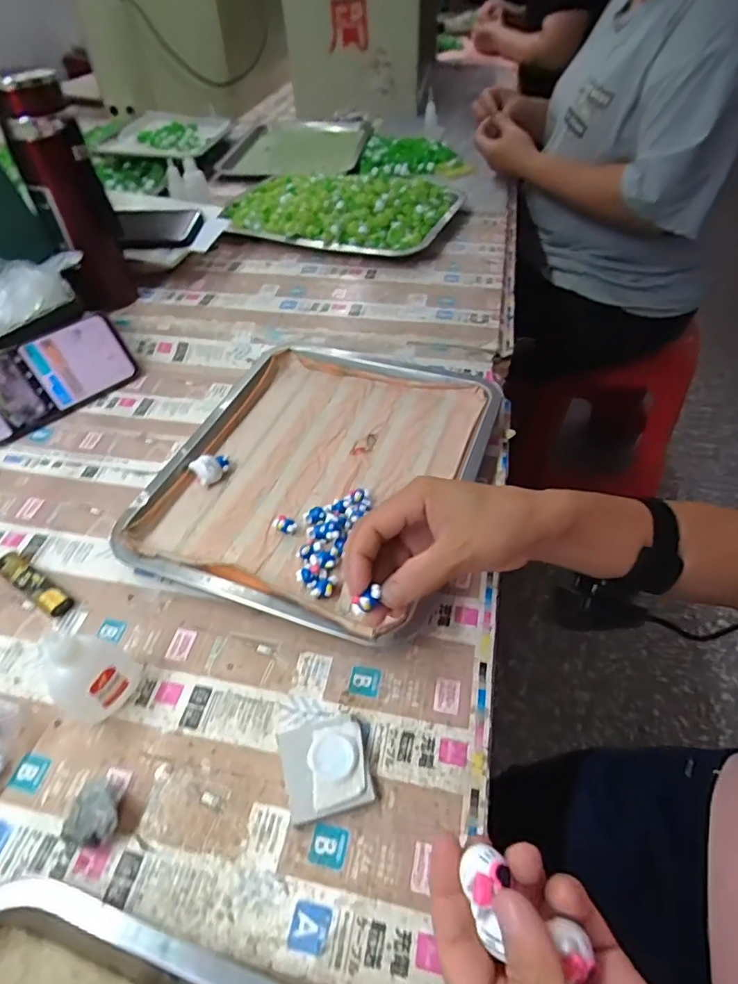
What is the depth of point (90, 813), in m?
0.292
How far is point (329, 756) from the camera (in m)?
0.316
